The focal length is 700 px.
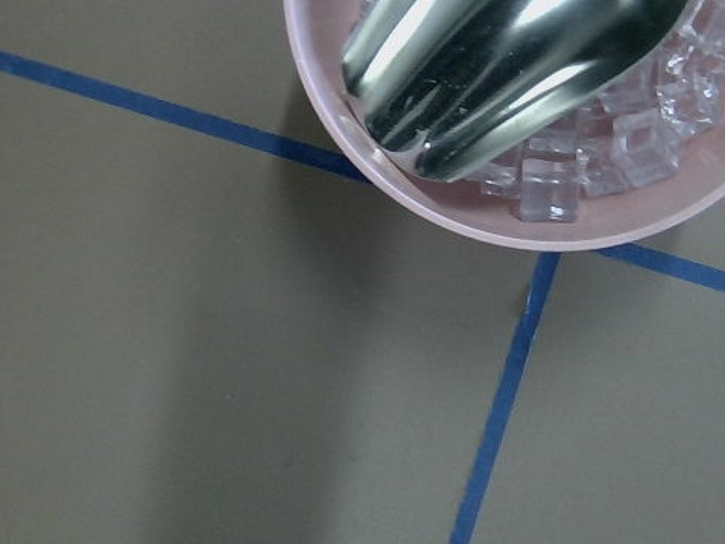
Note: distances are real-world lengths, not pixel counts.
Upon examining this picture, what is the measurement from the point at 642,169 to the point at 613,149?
0.049 feet

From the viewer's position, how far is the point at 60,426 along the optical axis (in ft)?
1.216

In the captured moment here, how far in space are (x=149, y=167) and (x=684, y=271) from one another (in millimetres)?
274

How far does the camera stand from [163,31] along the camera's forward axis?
1.176 ft

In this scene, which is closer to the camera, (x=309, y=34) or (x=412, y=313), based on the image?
(x=309, y=34)

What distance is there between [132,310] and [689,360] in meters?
0.281

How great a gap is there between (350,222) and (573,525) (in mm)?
189

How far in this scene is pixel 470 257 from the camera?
351mm

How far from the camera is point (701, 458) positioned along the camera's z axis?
0.346 metres

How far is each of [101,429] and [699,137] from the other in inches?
12.54

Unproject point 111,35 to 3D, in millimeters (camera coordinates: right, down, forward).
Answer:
(-128, -121, 361)

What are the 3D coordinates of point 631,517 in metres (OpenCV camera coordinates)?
(0.135, 0.123, 0.350)

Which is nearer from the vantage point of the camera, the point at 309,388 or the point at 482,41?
the point at 482,41

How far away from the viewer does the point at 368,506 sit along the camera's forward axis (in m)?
0.360

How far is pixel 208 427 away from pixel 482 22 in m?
0.236

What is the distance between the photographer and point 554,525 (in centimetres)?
35.3

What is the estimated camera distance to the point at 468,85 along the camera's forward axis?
281 mm

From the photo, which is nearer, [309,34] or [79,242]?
[309,34]

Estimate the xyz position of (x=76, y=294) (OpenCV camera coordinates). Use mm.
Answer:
(-145, 11, 367)

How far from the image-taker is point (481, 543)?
35.7 centimetres

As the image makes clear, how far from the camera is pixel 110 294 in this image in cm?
36.6
